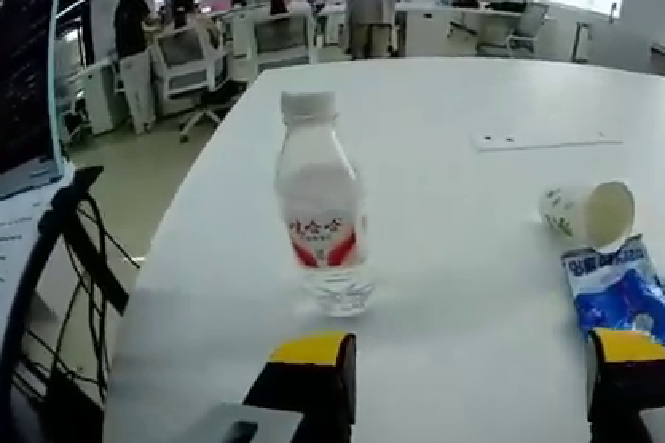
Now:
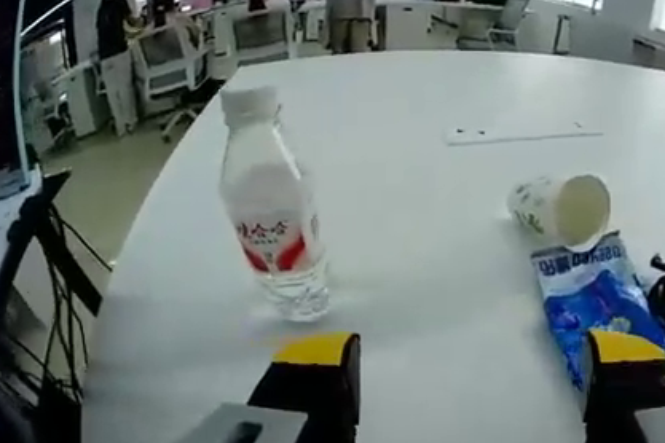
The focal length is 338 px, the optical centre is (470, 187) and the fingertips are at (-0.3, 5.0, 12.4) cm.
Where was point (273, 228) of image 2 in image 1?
[327, 225]
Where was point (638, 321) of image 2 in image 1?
[661, 318]
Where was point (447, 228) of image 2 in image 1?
[480, 230]
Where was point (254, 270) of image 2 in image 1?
[302, 265]
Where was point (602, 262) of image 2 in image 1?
[626, 263]
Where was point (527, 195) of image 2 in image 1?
[558, 199]
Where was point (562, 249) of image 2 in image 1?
[590, 250]
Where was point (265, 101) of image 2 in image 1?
[326, 104]
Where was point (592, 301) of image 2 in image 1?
[617, 300]
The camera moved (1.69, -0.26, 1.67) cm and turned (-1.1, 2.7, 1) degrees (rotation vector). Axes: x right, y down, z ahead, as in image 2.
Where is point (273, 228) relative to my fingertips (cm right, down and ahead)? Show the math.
Same point in image 1: (327, 225)
Lens distortion: too large to triangulate
Estimated depth ≈ 16.2 cm
Right of the camera ≈ -10.8 cm
Down from the camera ≈ 2.3 cm
From the fingertips = (right, down, depth) − fingertips = (-10.8, 2.3, 16.2) − (-0.3, 5.0, 12.4) = (-10.5, -2.7, 3.8) cm
Between the fingers? no
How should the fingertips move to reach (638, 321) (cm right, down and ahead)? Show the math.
Same point in image 1: (661, 318)
Lens distortion: too large to triangulate
Estimated depth ≈ 21.4 cm
Right of the camera ≈ 12.5 cm
Down from the camera ≈ 9.9 cm
From the fingertips = (right, down, depth) − fingertips = (12.5, 9.9, 21.4) − (-0.3, 5.0, 12.4) = (12.8, 4.9, 9.0) cm
Between the fingers? no
